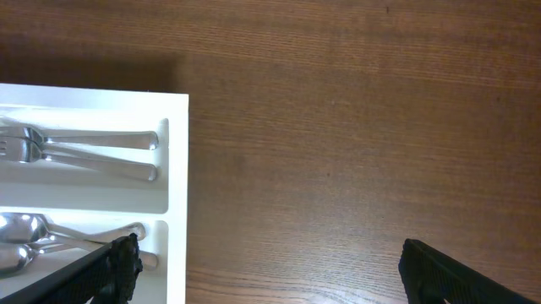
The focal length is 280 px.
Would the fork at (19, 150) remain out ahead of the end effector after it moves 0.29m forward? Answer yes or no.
no

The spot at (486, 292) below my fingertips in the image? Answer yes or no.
yes

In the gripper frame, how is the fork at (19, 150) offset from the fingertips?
left by 0.272m / down by 0.052m / forward by 0.196m

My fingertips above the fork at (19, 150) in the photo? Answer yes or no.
no

